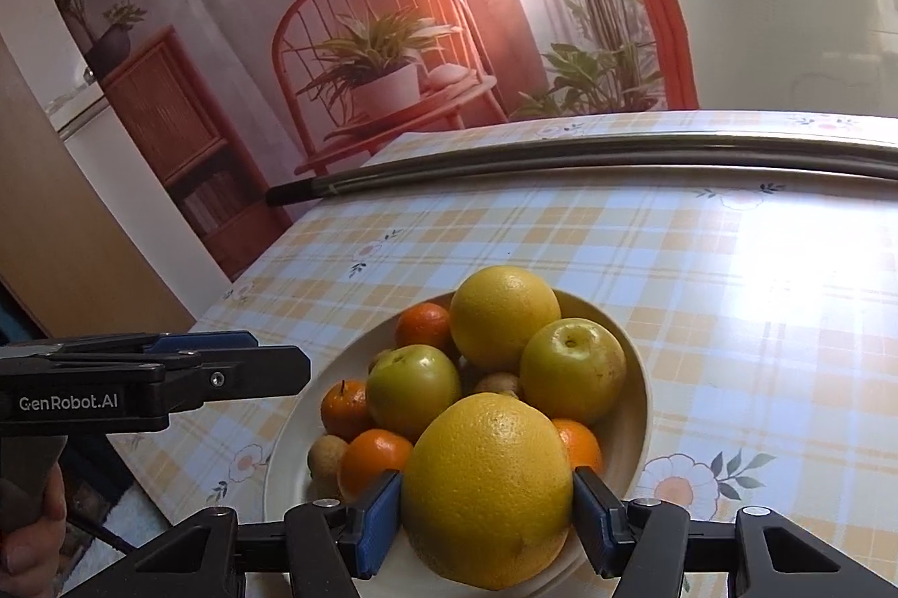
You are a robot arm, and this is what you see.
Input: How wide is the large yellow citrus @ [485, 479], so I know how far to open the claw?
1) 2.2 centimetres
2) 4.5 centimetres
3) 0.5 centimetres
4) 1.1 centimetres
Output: 2
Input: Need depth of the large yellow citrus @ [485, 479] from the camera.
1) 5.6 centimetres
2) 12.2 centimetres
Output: 2
